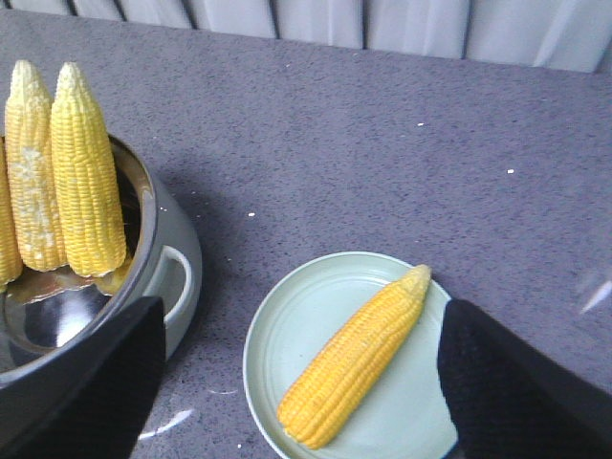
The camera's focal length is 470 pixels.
How far apart are the fingertips and the light green plate at x=400, y=421? Roughly is fine.
about 0.31m
